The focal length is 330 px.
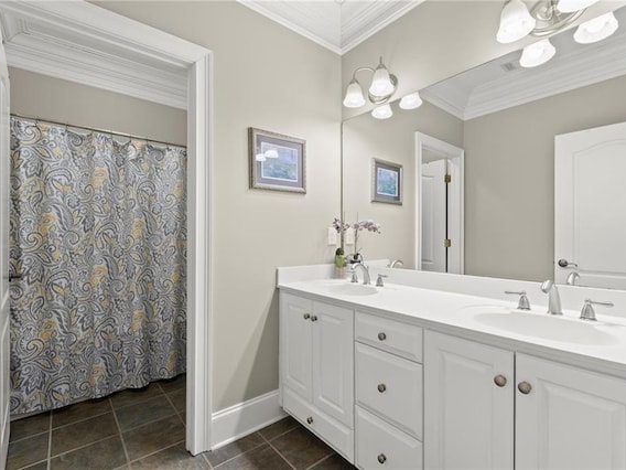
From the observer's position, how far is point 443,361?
1175 mm

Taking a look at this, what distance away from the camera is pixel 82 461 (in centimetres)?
173

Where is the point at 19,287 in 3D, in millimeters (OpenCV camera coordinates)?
(-1812, 323, 2124)

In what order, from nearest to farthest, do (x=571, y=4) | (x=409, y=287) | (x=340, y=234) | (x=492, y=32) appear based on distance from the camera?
(x=571, y=4) → (x=492, y=32) → (x=409, y=287) → (x=340, y=234)

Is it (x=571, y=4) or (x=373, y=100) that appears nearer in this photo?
(x=571, y=4)

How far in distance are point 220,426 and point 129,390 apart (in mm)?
1095

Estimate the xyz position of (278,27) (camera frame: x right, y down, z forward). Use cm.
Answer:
(-21, -130, 210)

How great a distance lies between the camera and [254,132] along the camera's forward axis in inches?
77.2

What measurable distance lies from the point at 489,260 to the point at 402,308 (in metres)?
0.57

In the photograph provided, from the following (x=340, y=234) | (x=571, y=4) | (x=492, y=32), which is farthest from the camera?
(x=340, y=234)

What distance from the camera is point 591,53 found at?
4.21 feet

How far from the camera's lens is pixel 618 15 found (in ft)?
4.00

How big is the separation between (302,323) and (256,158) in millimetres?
989

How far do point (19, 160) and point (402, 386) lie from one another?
2.54m

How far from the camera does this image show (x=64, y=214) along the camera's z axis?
228cm

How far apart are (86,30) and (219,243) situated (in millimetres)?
1115

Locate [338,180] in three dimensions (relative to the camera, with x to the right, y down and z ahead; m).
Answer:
(0.19, -0.39, 2.38)

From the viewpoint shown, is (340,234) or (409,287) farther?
(340,234)

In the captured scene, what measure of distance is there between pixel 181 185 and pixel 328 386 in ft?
6.52

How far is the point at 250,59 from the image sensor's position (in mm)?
1982

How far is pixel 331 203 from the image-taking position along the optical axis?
234 centimetres

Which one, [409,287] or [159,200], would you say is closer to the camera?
[409,287]

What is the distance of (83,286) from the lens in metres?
2.37
